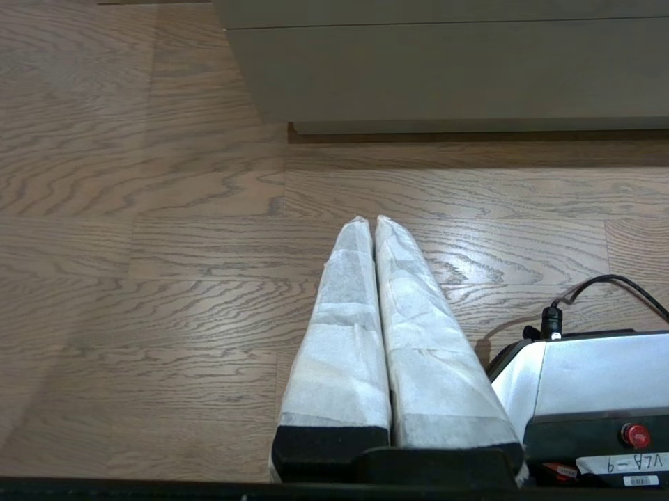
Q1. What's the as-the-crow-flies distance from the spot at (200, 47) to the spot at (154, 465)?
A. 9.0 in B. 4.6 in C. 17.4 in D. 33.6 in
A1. D

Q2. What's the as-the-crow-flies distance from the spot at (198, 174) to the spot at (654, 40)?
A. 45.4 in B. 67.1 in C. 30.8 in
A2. C

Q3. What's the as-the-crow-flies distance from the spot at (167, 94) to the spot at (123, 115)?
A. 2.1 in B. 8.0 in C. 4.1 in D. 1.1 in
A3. C

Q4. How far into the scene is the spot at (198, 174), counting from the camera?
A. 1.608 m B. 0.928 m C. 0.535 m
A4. B

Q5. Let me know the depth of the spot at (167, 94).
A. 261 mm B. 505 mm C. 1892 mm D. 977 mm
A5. D

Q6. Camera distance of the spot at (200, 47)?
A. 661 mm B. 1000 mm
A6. B

